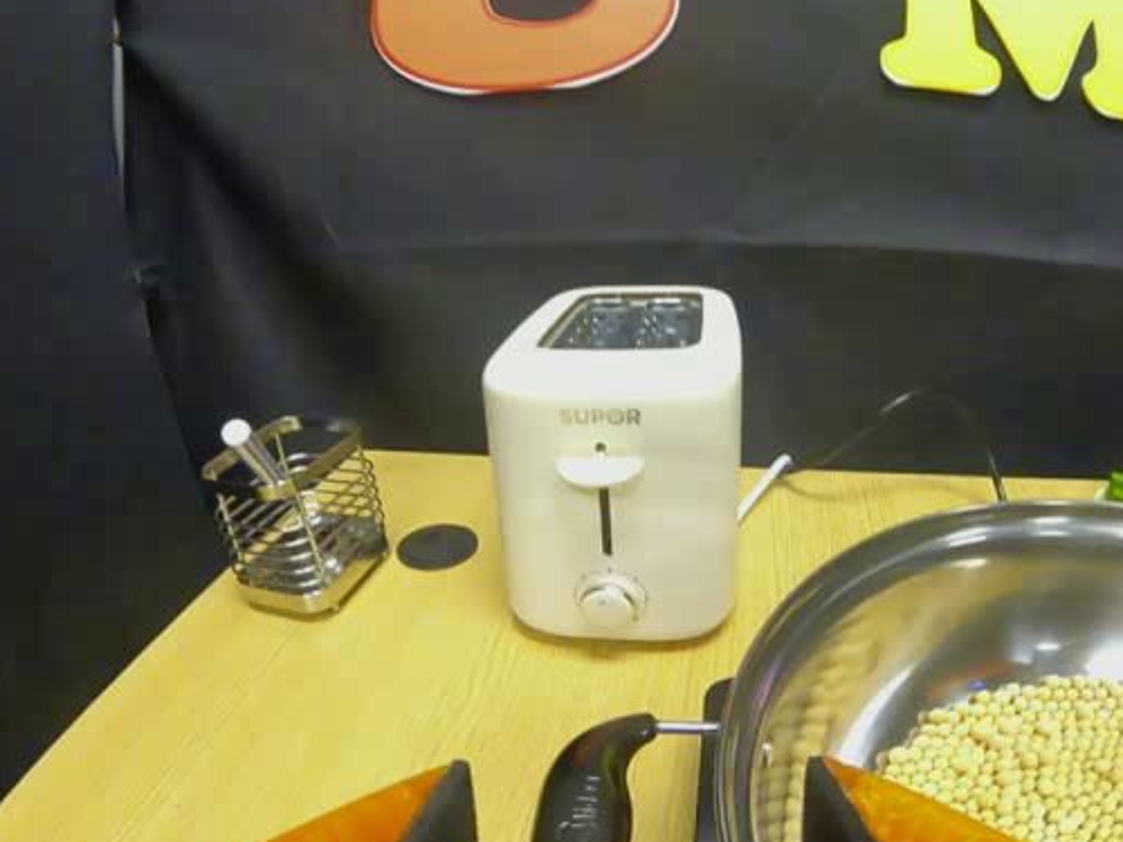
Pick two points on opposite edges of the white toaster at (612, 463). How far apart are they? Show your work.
True size ≈ 10.7 cm
Edge pixels: (492, 463), (740, 463)
Size in the image = 740 - 492 = 248 px
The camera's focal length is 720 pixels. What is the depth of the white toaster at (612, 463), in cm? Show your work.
Distance = focal length × true size / size in the image = 720 × 10.7 / 248 = 31.1 cm
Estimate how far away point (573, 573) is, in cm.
32.4
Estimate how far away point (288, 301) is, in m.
0.572
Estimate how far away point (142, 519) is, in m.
0.539
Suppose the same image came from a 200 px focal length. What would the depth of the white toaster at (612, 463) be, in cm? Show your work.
Distance = focal length × true size / size in the image = 200 × 10.7 / 248 = 8.6 cm
